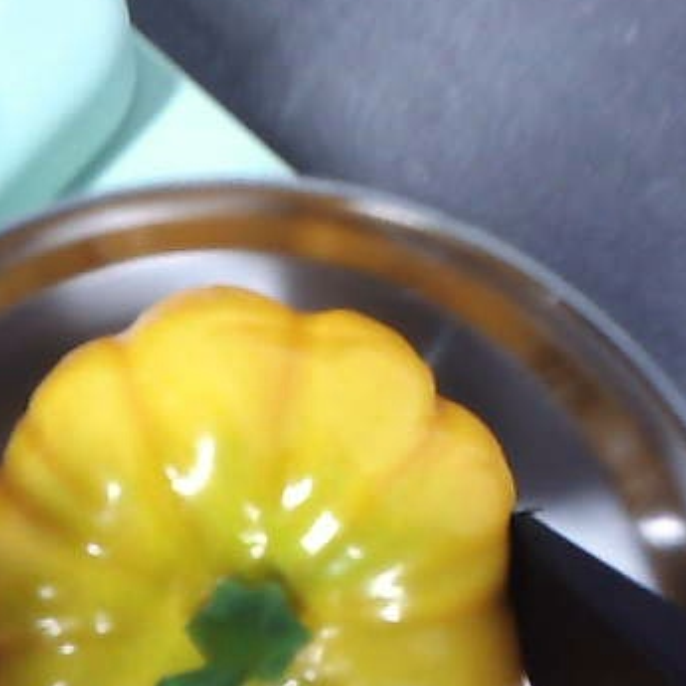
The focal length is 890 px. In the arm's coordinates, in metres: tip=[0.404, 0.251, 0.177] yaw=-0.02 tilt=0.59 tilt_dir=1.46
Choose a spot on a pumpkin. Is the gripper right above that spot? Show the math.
Pumpkin: at (249, 627)
Where the gripper would land: (239, 548)
Error right in the picture ≈ 0.000 m
Error up in the picture ≈ -0.009 m
Picture right, in the arm's axes = (cos(yaw), sin(yaw)) = (cos(-0.02), sin(-0.02)) = (1.000, -0.020)
Picture up, in the arm's axes = (-sin(yaw), cos(yaw)) = (0.020, 1.000)
Move = error right × picture right + error up × picture up = 0.000 × (1.000, -0.020) + (-0.009) × (0.020, 1.000) = (0.000, -0.009) m
Target = tip + move = (0.404, 0.251) + (0.000, -0.009) = (0.404, 0.242) m
Distance to move = √(0.000² + (-0.009)²) = 0.009 m
Lined up (within 0.02 m)? 0.009 < 0.02, so yes
